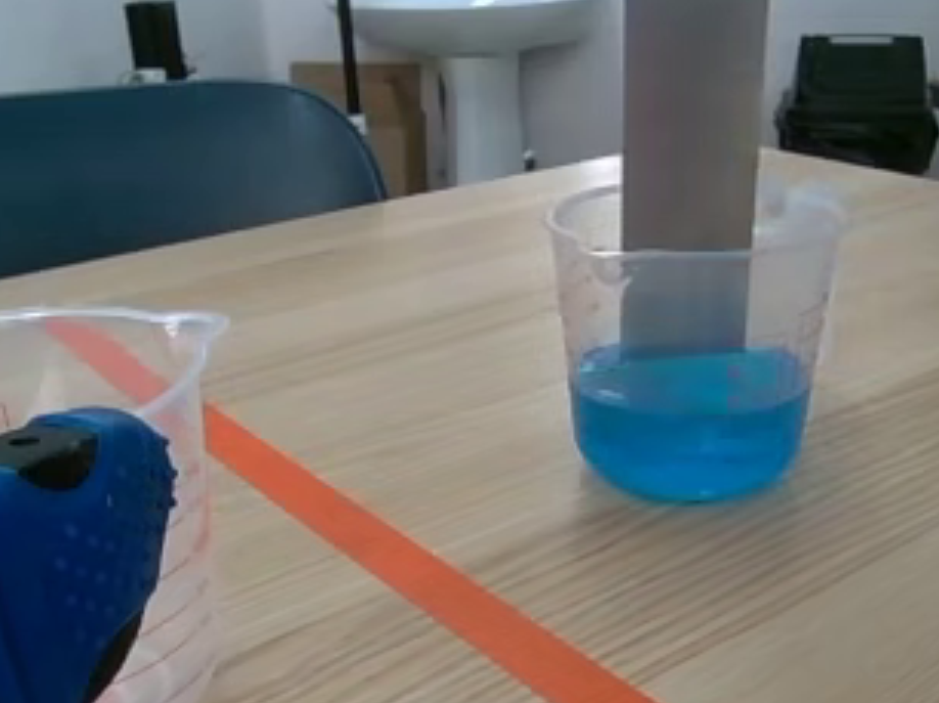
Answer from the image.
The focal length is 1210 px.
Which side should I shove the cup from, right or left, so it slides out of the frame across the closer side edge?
Left.
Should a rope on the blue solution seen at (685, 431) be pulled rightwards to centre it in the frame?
No.
